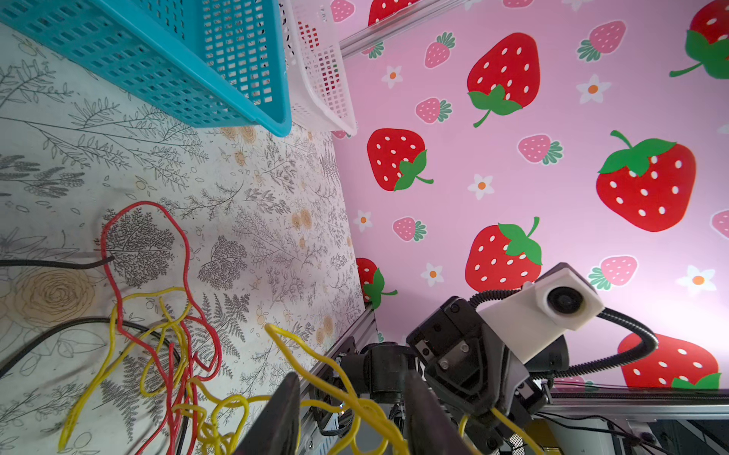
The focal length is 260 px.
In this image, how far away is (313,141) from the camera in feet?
1.983

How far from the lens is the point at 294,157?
0.504 metres

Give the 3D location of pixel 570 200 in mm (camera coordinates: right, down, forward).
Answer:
(520, -88, 612)

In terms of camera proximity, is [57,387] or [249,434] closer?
[249,434]

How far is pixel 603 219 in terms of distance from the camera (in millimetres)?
592

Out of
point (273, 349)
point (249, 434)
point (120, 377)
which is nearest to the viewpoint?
point (249, 434)

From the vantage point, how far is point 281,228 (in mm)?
416

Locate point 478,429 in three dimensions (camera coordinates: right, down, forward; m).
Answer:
(0.098, 0.140, 0.201)

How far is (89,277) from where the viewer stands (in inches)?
7.23

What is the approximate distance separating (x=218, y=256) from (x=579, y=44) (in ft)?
2.848

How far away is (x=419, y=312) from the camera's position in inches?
29.27

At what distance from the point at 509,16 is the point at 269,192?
0.734 metres

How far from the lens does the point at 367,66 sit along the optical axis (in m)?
0.767

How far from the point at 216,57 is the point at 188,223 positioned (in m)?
0.196

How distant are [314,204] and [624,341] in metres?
0.771

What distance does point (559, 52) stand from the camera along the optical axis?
61.0cm

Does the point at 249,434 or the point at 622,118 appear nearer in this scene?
the point at 249,434
